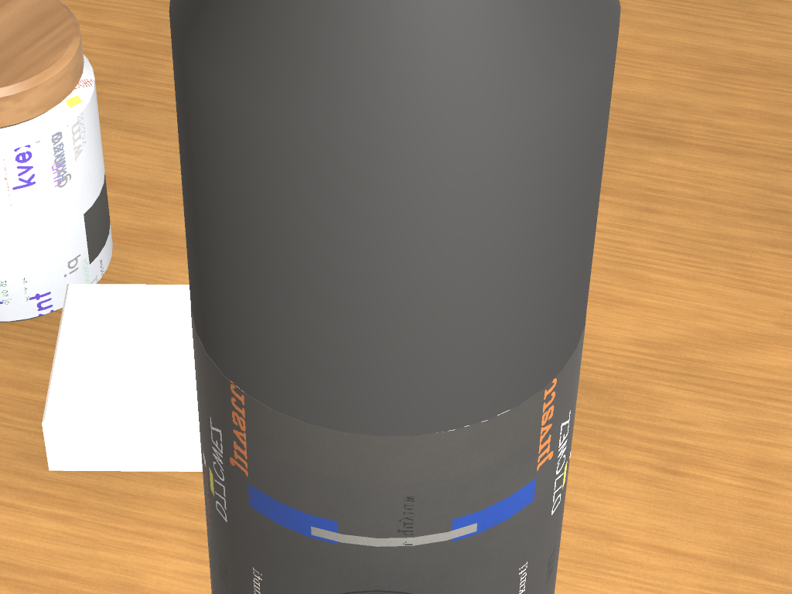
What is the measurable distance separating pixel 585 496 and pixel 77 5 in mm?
327

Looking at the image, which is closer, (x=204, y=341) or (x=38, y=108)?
(x=204, y=341)

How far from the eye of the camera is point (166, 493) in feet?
1.921

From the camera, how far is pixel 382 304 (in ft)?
1.204

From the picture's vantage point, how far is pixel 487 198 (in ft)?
1.162

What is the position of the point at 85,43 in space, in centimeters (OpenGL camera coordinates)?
(-12.4, 10.1, -76.3)

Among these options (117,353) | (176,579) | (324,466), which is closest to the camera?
(324,466)

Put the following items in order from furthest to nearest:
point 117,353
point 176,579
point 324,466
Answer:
point 117,353 → point 176,579 → point 324,466

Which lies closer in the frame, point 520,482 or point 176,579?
point 520,482

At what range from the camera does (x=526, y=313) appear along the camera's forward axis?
15.02 inches

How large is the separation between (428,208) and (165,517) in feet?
0.831

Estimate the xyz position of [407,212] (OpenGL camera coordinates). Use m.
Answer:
(0.002, 0.016, -0.352)

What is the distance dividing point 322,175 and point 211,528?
5.34 inches

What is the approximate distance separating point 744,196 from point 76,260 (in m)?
0.244

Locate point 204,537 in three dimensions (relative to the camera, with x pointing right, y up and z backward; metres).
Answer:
(-0.058, -0.072, -0.573)

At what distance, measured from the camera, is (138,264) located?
664mm

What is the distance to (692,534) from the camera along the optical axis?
0.577m

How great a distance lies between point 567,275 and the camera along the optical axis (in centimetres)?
38.7

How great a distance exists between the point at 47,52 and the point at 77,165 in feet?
0.128

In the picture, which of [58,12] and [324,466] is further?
[58,12]

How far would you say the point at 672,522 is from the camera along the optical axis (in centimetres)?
58.1

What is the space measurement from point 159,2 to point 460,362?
1.445ft

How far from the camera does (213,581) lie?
470 millimetres
